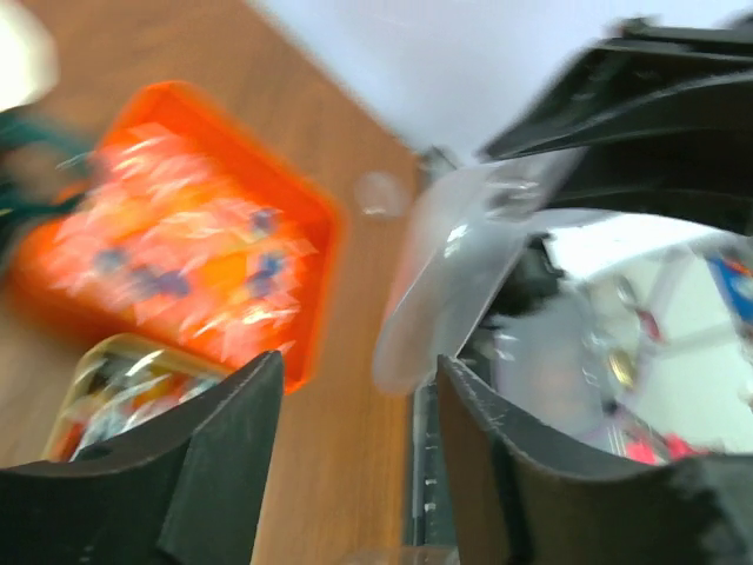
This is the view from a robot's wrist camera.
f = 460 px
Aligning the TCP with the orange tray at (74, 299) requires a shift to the left.
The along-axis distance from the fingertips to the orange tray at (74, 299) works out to 7.5 centimetres.
